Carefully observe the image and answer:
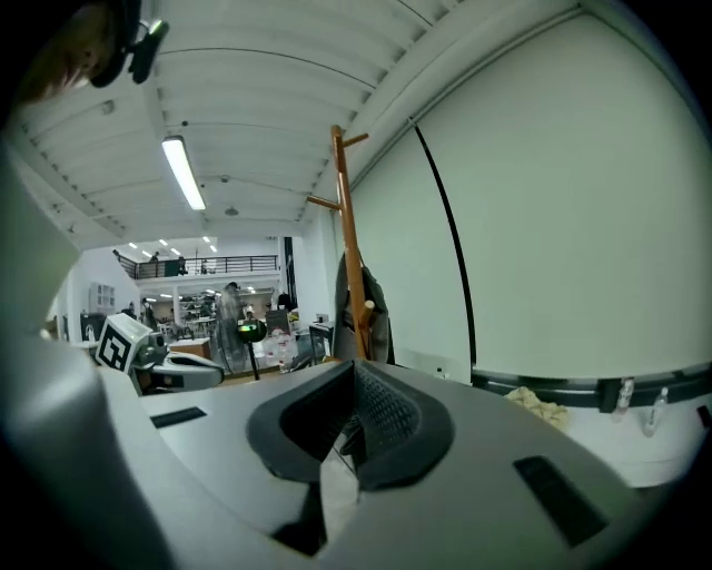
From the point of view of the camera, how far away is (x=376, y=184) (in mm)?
1489

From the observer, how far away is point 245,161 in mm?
1456

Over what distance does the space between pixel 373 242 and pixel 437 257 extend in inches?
28.84

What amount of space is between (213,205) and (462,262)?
3.19 m

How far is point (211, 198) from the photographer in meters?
1.82

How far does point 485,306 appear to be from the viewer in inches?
30.51

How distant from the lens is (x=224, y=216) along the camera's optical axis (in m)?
2.33

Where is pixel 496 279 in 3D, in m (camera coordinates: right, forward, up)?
(0.709, 0.715, 0.011)

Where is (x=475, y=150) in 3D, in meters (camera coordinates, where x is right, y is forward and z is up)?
(0.657, 0.679, 0.733)

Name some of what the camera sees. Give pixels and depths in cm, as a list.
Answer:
- stand [349, 245]: 39.2 cm

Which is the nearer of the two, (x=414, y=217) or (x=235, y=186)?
(x=414, y=217)

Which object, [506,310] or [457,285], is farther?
[457,285]

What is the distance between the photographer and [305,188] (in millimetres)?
2243

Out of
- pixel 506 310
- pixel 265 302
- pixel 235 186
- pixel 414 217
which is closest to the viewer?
pixel 506 310

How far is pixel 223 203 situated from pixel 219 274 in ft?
10.45

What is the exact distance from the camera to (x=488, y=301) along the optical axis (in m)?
0.76

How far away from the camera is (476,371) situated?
2.692 feet

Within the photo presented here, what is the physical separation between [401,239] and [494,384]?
3.911ft
